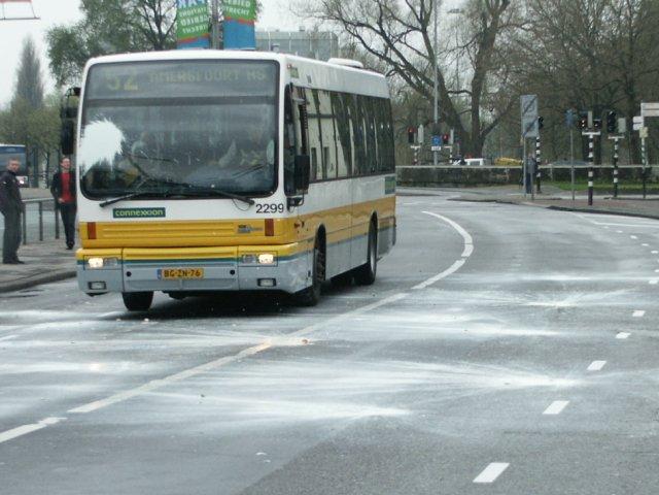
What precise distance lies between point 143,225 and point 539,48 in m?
54.7

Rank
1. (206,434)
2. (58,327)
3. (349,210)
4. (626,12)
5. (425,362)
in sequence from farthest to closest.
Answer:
1. (626,12)
2. (349,210)
3. (58,327)
4. (425,362)
5. (206,434)

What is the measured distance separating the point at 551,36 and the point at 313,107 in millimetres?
51880

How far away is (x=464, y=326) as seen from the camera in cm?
1603

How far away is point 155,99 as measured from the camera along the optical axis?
17.5 m

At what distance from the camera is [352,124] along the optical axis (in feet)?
69.3

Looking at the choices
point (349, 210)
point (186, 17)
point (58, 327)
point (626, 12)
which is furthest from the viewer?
point (626, 12)

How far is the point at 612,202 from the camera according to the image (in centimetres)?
5225

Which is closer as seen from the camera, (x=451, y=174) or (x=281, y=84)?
(x=281, y=84)

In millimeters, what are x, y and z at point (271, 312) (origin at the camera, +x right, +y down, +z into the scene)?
(-619, 696, 18000)

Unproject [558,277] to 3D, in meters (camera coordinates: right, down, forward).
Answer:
(3.07, 0.41, 22.69)

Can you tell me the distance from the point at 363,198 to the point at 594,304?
13.9 ft

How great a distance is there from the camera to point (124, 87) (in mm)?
17641

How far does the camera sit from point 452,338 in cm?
1488

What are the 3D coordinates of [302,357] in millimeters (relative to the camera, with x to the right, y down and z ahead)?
(-218, 875, 13500)

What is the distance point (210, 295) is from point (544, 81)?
166ft

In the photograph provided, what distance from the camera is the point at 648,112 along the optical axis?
53.6 meters

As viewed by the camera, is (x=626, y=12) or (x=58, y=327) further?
(x=626, y=12)

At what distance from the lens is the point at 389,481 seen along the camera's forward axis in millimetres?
8016

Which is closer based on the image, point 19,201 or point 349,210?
point 349,210

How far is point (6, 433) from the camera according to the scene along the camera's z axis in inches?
380

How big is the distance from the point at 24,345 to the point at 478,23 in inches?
2591

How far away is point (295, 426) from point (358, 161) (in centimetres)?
1186
